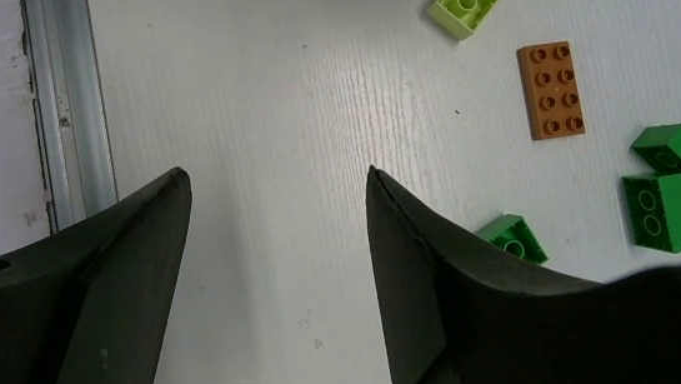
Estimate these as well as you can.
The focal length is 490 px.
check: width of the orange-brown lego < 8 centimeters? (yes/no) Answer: Yes
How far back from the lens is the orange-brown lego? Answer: About 32.5 centimeters
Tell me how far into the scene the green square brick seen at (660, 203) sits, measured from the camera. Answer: About 30.3 centimeters
